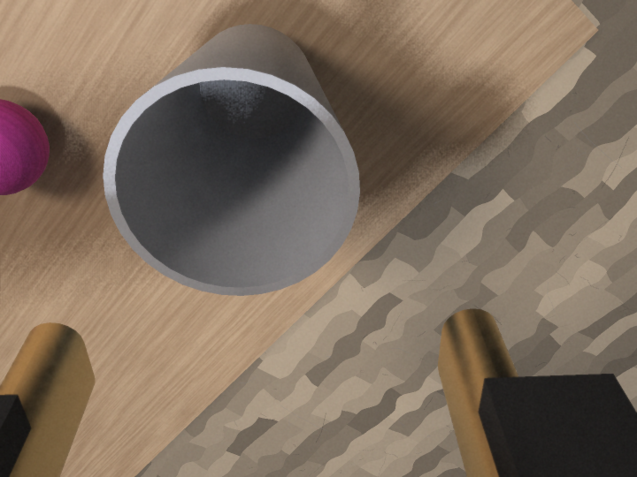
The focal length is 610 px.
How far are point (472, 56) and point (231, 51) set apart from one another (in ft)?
0.368

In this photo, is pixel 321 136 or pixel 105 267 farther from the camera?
pixel 105 267

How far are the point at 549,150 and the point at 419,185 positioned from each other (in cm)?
5.7

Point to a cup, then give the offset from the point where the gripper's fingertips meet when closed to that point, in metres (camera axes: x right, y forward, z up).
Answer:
[234,169], offset (-0.020, 0.097, 0.050)

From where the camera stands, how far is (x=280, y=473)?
368mm

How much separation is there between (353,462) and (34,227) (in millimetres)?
223

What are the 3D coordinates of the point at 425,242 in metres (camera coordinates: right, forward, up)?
(0.050, 0.285, -0.002)

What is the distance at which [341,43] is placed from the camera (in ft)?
0.768

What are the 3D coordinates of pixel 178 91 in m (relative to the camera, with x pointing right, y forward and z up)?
(-0.046, 0.202, 0.049)

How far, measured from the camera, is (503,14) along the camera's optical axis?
0.231 metres

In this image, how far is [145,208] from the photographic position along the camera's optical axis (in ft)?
0.581

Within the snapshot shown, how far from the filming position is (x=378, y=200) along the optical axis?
0.270 metres

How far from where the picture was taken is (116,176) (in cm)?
15.9

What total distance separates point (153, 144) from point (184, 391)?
0.180 m

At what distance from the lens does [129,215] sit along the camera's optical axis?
16.8 cm

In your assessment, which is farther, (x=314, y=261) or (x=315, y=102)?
(x=314, y=261)

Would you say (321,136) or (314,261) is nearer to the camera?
(314,261)

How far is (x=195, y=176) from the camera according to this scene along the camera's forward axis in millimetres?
211
